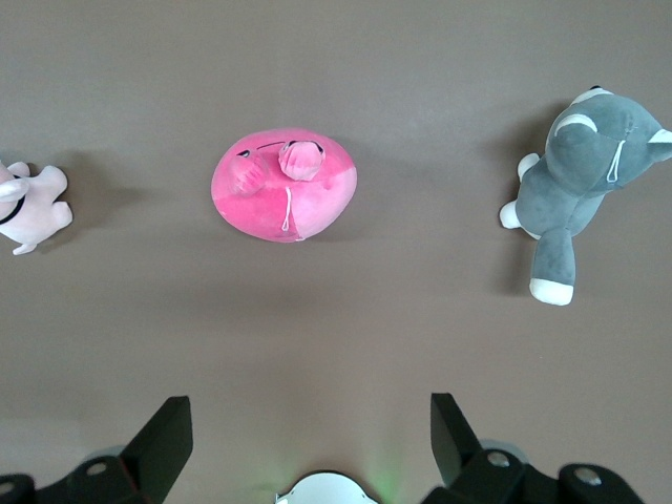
Q: Should the end effector go left or right so it's aligned with the pink plush toy seen at 284,183? Reply in plain English.
A: left
Q: Still short of the pink plush toy seen at 284,183 after the jaws advance 5 in straight ahead? Write 1 for yes and 0 for no.
A: 1
